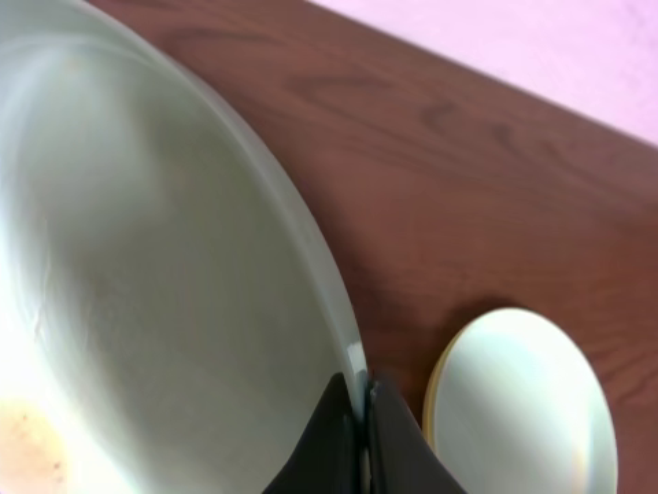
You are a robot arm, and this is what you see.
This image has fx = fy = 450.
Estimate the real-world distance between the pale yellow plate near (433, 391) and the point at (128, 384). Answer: 21.4 centimeters
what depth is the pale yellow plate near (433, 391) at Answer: 30.5 centimeters
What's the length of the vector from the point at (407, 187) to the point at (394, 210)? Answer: 3.1 centimeters
